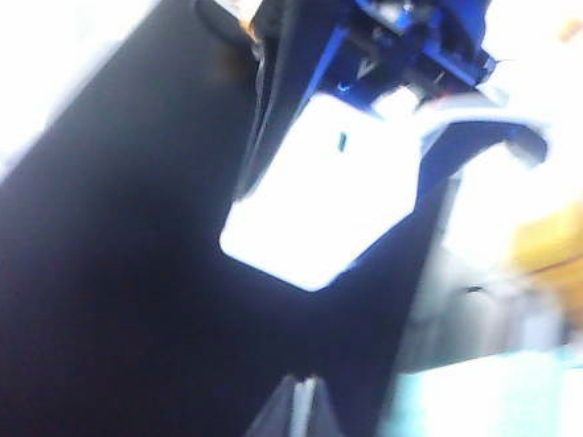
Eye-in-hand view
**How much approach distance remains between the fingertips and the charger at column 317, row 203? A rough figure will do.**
10 centimetres

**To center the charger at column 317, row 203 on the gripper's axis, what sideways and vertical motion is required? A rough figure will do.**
left 1 centimetre, then down 4 centimetres

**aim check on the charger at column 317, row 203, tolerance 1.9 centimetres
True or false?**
false

